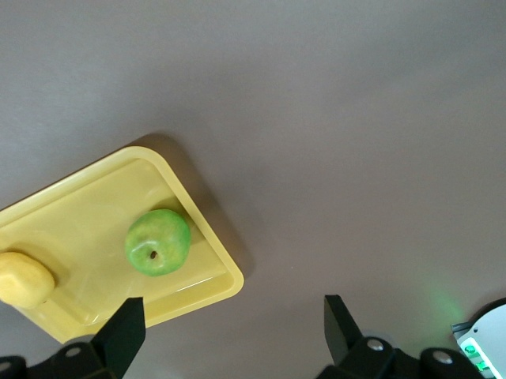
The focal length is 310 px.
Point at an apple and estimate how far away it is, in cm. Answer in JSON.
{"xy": [156, 242], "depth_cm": 35.8}
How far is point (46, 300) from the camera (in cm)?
44.7
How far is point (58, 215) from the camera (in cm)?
40.9
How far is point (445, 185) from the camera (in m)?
0.415
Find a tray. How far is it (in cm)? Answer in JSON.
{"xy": [71, 225], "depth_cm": 41.8}
